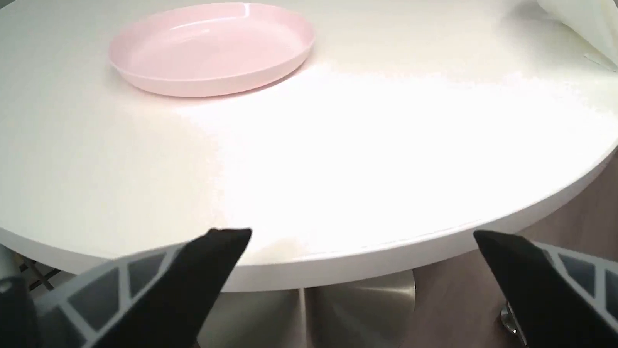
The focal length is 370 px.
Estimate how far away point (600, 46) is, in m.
0.390
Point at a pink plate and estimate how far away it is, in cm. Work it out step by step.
Location: (203, 50)
Edge pixels: (109, 59), (313, 39)
Span in pixels = sqrt((313 - 109)^2 + (59 - 39)^2) = 205 px
Real span ≈ 18.0 cm
Distance = focal length * real span / span in pixels = 370 * 18.0 / 205 = 32.5 cm
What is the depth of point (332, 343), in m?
0.850
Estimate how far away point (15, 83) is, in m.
0.287
